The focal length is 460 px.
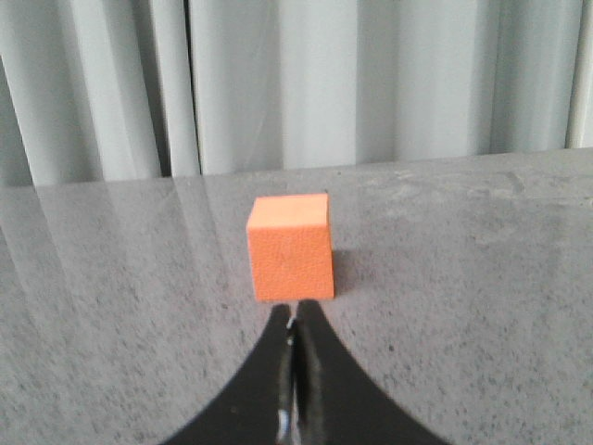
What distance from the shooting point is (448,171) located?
60.0cm

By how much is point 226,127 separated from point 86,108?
0.682 ft

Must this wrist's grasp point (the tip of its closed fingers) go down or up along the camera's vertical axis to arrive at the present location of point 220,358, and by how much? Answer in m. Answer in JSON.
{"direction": "down", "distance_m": 0.059}

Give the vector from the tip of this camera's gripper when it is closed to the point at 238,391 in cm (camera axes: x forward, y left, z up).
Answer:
(-4.2, 1.2, 0.3)

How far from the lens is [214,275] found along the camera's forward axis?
384 mm

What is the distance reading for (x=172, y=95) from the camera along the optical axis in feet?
2.091

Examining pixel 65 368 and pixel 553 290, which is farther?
pixel 553 290

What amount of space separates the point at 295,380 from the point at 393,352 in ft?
0.664

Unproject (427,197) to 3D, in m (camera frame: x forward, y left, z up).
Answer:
(0.518, -0.152, 0.017)

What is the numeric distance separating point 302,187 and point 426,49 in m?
0.252

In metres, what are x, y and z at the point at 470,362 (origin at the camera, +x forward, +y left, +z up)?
(0.262, -0.101, -0.086)

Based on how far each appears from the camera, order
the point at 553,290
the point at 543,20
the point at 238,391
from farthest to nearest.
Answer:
the point at 543,20
the point at 553,290
the point at 238,391

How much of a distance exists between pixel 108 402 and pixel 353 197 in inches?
13.96

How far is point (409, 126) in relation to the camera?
0.662m

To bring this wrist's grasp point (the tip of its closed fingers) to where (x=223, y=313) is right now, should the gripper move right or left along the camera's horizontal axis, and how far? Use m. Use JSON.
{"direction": "left", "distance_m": 0.053}

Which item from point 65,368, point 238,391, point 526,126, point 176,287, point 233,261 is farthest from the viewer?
point 526,126

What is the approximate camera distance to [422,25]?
1.989 feet

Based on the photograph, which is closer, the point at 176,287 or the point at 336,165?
the point at 176,287

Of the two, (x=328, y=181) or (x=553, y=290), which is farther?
(x=328, y=181)

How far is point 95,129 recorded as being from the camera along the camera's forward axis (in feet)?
2.199

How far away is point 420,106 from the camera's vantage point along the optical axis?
25.50 inches

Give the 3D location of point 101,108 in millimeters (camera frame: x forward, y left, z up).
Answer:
(653, 273, 146)

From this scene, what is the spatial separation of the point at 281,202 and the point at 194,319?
0.359ft

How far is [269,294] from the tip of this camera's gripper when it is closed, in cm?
22.5

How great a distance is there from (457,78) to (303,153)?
0.234 meters

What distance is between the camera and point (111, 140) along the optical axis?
2.194 ft

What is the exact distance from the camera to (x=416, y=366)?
26.2cm
